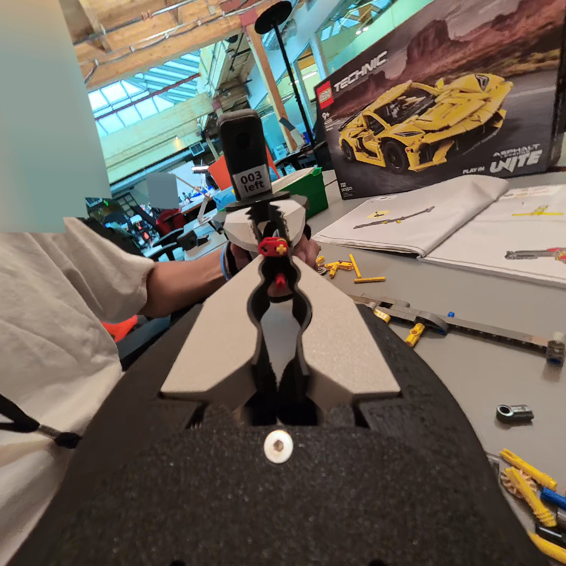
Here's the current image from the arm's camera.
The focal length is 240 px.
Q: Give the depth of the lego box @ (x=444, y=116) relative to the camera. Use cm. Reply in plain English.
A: The lego box @ (x=444, y=116) has a depth from the camera of 39.0 centimeters.
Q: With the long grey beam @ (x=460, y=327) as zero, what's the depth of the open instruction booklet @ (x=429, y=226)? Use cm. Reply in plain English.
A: The difference in camera distance, the open instruction booklet @ (x=429, y=226) minus the long grey beam @ (x=460, y=327), is 13.5 centimeters.
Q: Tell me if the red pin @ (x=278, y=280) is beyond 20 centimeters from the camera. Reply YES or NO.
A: NO.
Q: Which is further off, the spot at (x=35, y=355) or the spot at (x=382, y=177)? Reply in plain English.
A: As for the spot at (x=35, y=355) and the spot at (x=382, y=177), the farther away is the spot at (x=382, y=177).
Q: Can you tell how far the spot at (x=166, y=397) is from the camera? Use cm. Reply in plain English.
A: By my estimate, the spot at (x=166, y=397) is 6.4 centimeters from the camera.
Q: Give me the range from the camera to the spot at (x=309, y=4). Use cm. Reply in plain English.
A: The camera depth at the spot at (x=309, y=4) is 441.9 centimeters.
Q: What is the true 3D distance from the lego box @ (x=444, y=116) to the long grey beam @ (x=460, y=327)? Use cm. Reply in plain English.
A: Going straight from the lego box @ (x=444, y=116) to the long grey beam @ (x=460, y=327) covers 38.4 centimeters.
